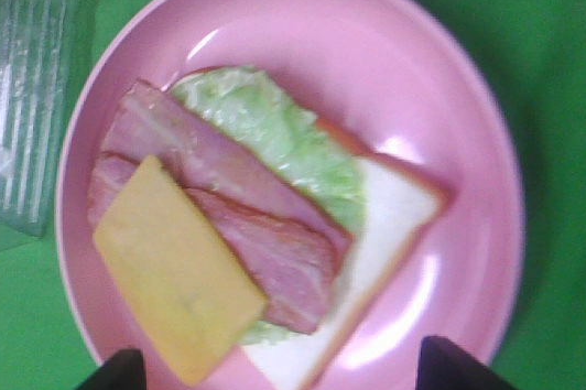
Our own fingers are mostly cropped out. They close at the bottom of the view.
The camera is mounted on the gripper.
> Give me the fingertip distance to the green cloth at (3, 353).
About 11.4 inches from the green cloth.
